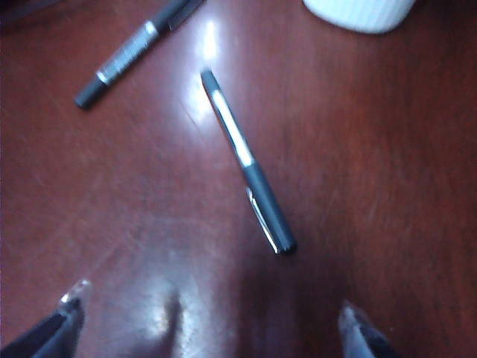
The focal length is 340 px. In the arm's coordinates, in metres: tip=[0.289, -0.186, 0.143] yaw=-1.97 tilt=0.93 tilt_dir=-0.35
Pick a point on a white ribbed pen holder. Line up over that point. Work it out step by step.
White ribbed pen holder: at (361, 11)
Spot straight below the gripper: (239, 324)
Error right in the image: about 0.084 m
Error up in the image: about 0.205 m
Image right, in the arm's axes = (cos(yaw), sin(yaw)) = (cos(-1.97), sin(-1.97)) = (-0.389, -0.921)
Image up, in the arm's axes = (-sin(yaw), cos(yaw)) = (0.921, -0.389)
Move = error right * image right + error up * image up = 0.084 * (-0.389, -0.921) + 0.205 * (0.921, -0.389) = (0.156, -0.157) m
New position = tip + move = (0.289, -0.186) + (0.156, -0.157) = (0.445, -0.343) m
Length of the move = sqrt(0.156^2 + (-0.157)^2) = 0.221 m
Lined up before moving (within 0.02 m)? 0.221 >= 0.02, so no
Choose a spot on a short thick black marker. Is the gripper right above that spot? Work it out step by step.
Short thick black marker: at (247, 166)
Spot straight below the gripper: (239, 324)
Error right in the image: about 0.004 m
Error up in the image: about 0.090 m
Image right, in the arm's axes = (cos(yaw), sin(yaw)) = (cos(-1.97), sin(-1.97)) = (-0.389, -0.921)
Image up, in the arm's axes = (-sin(yaw), cos(yaw)) = (0.921, -0.389)
Move = error right * image right + error up * image up = 0.004 * (-0.389, -0.921) + 0.090 * (0.921, -0.389) = (0.081, -0.039) m
New position = tip + move = (0.289, -0.186) + (0.081, -0.039) = (0.370, -0.225) m
Length of the move = sqrt(0.081^2 + (-0.039)^2) = 0.090 m
Lined up (within 0.02 m)? 0.090 >= 0.02, so no
